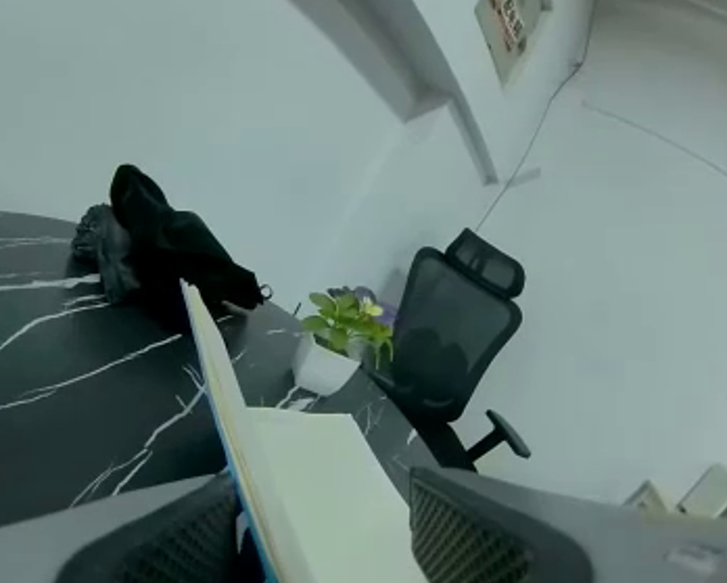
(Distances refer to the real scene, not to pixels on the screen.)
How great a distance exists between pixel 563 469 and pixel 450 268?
108.9 centimetres

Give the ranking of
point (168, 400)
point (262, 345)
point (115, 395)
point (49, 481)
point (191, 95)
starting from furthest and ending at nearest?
point (191, 95) > point (262, 345) > point (168, 400) > point (115, 395) > point (49, 481)

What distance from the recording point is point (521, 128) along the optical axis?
1.36 m

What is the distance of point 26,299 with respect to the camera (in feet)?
0.67

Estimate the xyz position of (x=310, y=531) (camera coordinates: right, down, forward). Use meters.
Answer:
(-0.034, 0.176, 0.191)

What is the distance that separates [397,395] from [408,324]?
0.28 metres

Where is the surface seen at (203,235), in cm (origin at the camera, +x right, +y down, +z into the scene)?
(-23.1, -8.7, 42.3)

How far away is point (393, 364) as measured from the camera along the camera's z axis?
1.18 meters

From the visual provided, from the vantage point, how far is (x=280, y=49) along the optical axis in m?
0.62

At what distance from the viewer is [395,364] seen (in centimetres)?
117.7

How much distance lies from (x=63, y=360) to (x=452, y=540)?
0.975 ft

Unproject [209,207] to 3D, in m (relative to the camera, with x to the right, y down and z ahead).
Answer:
(-0.367, -0.212, 0.704)

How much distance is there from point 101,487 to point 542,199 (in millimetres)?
1781

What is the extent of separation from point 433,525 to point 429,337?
3.778ft

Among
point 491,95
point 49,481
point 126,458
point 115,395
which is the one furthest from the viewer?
point 491,95

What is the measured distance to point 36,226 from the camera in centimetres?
31.3

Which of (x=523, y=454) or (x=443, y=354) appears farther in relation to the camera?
(x=443, y=354)

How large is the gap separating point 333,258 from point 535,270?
0.98 m

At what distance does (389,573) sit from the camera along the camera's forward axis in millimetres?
189

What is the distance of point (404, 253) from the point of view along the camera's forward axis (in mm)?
1317

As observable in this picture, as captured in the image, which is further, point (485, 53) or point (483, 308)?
point (483, 308)

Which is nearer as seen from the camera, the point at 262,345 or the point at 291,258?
the point at 262,345

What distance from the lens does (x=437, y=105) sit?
3.291ft
